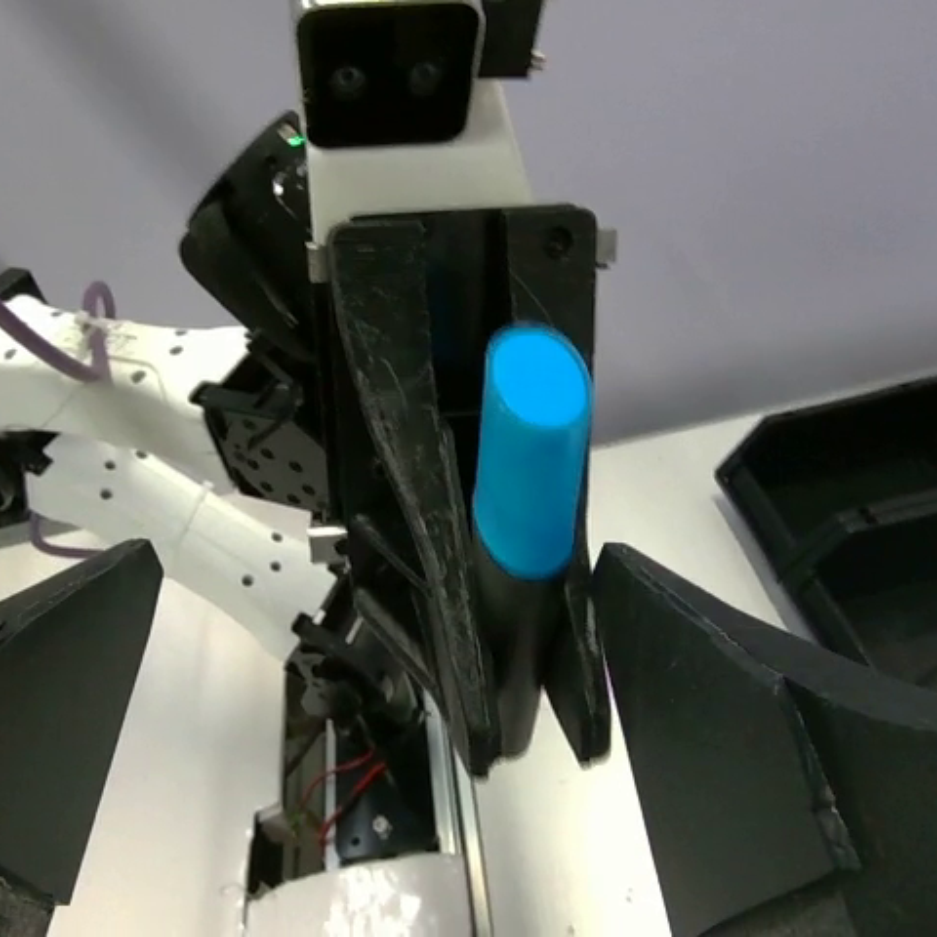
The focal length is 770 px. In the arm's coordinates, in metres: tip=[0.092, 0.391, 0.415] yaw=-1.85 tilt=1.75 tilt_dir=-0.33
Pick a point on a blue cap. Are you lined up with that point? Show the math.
Blue cap: pixel (537, 381)
Spot straight below the gripper: (413, 665)
Offset right in the image ≈ 0.037 m
Offset up in the image ≈ -0.005 m (measured in the arm's xy plane; from this camera angle, the point appears above the landing spot)
Image right, in the arm's axes = (cos(yaw), sin(yaw)) = (cos(-1.85), sin(-1.85)) = (-0.276, -0.961)
Image up, in the arm's axes = (-sin(yaw), cos(yaw)) = (0.961, -0.276)
Move = offset right × image right + offset up × image up = 0.037 × (-0.276, -0.961) + (-0.005) × (0.961, -0.276) = (-0.015, -0.034) m
New position = tip + move = (0.092, 0.391) + (-0.015, -0.034) = (0.077, 0.357) m
Distance to move = √((-0.015)² + (-0.034)²) = 0.037 m
Lined up (within 0.02 m)? 0.037 ≥ 0.02, so no
